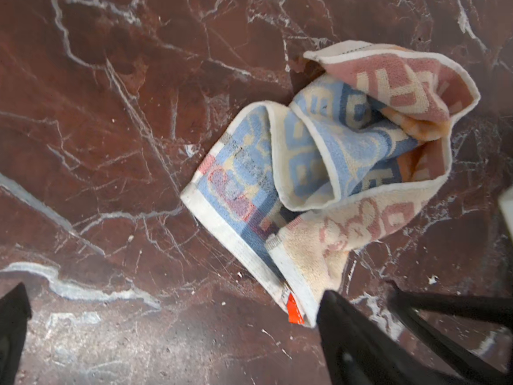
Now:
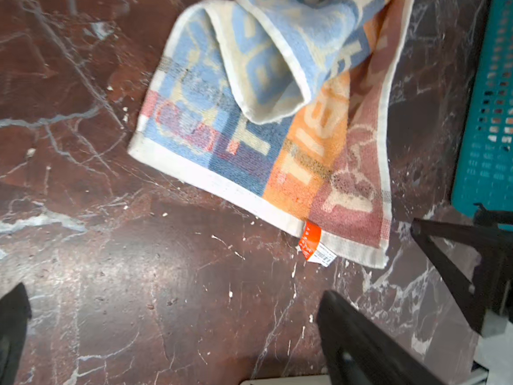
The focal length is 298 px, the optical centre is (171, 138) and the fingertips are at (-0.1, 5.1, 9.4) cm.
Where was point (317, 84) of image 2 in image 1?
[348, 188]
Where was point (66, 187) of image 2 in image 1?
[150, 269]
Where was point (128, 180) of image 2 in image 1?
[197, 269]
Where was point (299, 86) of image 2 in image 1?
[332, 186]
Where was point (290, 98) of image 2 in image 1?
[323, 195]
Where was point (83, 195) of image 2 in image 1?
[162, 278]
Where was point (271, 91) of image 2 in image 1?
[307, 187]
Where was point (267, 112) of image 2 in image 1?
[300, 202]
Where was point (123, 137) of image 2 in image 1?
[197, 233]
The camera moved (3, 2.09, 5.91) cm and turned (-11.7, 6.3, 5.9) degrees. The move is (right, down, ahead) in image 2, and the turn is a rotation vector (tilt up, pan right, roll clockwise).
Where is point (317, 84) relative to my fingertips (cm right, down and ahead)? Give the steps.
Match in image 1: (348, 188)
Lens distortion: small, but non-square pixels can throw off triangulation
Estimated depth ≈ 19.2 cm
Right of the camera ≈ 9.4 cm
Down from the camera ≈ -3.3 cm
From the fingertips = (right, down, depth) − fingertips = (9.4, -3.3, 19.2) − (-0.1, 5.1, 9.4) = (9.5, -8.4, 9.8) cm
Between the fingers? no
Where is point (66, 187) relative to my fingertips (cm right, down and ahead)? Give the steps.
Match in image 1: (150, 269)
Lens distortion: small
Corrected for the turn = (150, 269) rotated by (11.7, -6.3, -5.9) degrees = (129, 206)
Parallax in x = 129 − 66 = 63 px
Pixels from centre = 129 − 171 = -42 px
Depth = (focal length × move right − pixels from centre × move ahead) / parallax = (298 × 3 − (-42) × 5.91) / 63 = (894 − (-248.22)) / 63 = 1142.22 / 63 = 18.1 cm
Right of the camera ≈ -6.4 cm
Down from the camera ≈ 2.8 cm
From the fingertips = (right, down, depth) − fingertips = (-6.4, 2.8, 18.1) − (-0.1, 5.1, 9.4) = (-6.3, -2.3, 8.7) cm
Between the fingers? no
